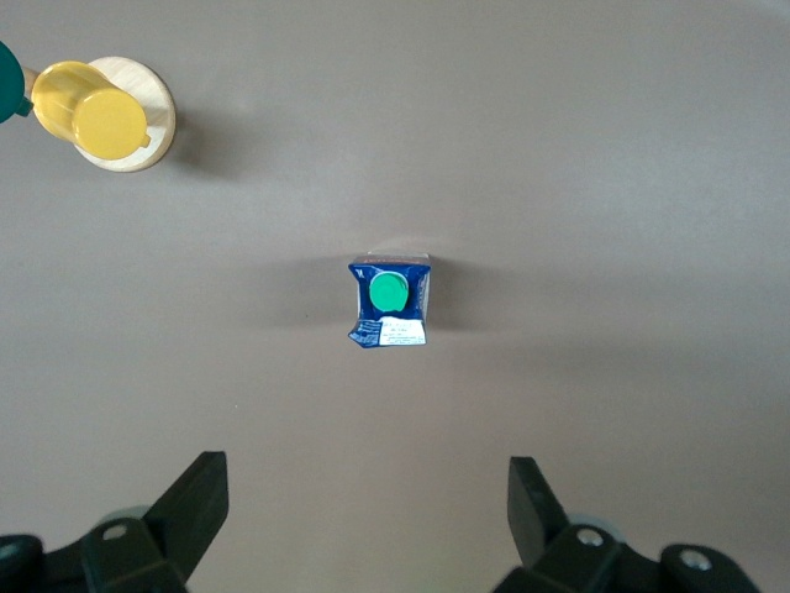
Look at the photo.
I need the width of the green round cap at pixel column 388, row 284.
0.031m
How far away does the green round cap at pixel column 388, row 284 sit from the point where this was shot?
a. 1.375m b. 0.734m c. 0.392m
c. 0.392m
